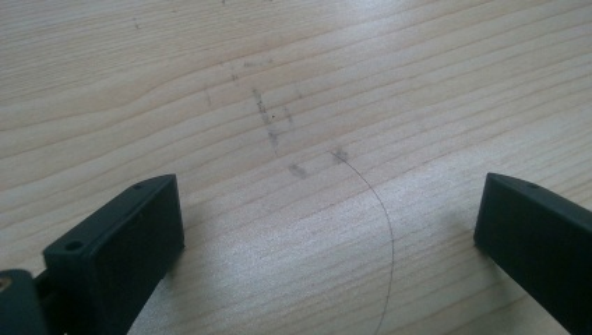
Question: i need the depth for point (x=92, y=45)
In centimeters, please.
Answer: Around 14.5 centimeters

Question: Let me check the distance from point (x=138, y=177) to point (x=564, y=311). In centimeters, please.
Answer: Around 13.2 centimeters

Question: How far into the scene is point (x=74, y=35), counting from the camera, in centimeters?
Answer: Around 14.7 centimeters

Question: Can you tell how far point (x=138, y=177) is from the camera, in centimeters?
Answer: Around 11.6 centimeters

Question: Okay, point (x=293, y=85) versus point (x=564, y=311): which one's closer to the camera?
Answer: Point (x=564, y=311)

Question: What is the distance between the camera and point (x=479, y=66), in centimeters?
Answer: Around 13.9 centimeters

